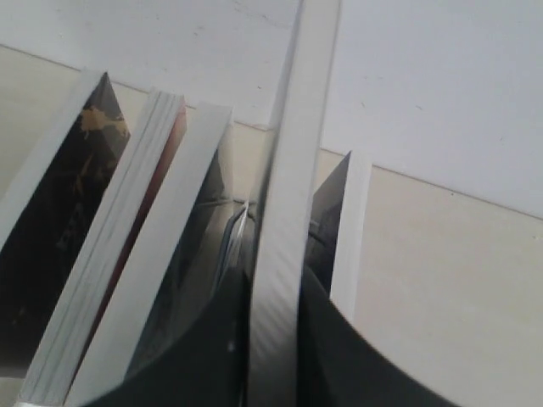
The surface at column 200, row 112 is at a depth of 21 cm.
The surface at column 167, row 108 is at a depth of 21 cm.
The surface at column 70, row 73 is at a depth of 46 cm.
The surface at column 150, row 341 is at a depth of 18 cm.
